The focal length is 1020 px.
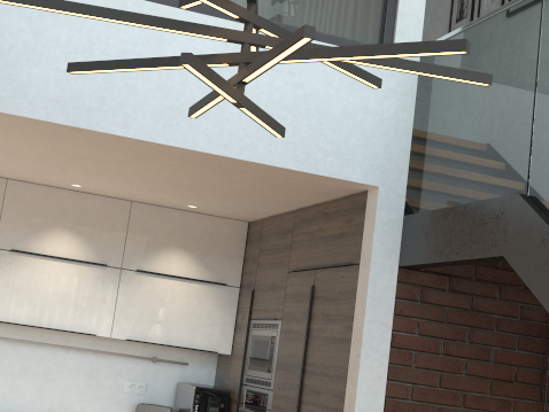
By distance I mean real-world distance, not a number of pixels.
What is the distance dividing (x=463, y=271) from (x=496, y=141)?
0.98 meters

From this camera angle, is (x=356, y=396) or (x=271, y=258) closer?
(x=356, y=396)

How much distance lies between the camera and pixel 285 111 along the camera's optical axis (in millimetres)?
5207

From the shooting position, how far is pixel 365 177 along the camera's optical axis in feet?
17.5

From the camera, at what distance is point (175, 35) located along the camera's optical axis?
504cm

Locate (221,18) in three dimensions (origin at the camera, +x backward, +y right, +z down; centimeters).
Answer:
(-514, -27, -95)

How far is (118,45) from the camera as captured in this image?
4935 millimetres

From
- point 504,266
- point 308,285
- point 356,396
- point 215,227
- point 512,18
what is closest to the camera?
point 512,18

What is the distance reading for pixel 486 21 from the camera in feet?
16.4

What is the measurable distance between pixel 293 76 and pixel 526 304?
177 centimetres

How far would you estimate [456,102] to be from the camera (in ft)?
16.9

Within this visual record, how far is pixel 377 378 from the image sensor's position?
17.2 ft

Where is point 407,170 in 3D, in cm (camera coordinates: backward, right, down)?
(-541, 70, -19)

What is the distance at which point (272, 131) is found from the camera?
2.58 meters

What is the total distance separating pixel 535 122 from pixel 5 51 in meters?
2.44

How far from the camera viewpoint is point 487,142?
4.80 meters

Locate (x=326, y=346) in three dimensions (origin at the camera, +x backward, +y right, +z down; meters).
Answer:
(-5.63, 0.28, 0.76)

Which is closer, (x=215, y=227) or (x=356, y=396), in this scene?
(x=356, y=396)

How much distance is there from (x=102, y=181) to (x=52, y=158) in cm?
63

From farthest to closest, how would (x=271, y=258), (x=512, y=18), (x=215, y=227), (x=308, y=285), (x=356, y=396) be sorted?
(x=215, y=227) > (x=271, y=258) > (x=308, y=285) > (x=356, y=396) > (x=512, y=18)

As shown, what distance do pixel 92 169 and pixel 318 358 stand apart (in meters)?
1.70

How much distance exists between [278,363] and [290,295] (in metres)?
0.42

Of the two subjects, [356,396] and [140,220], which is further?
[140,220]
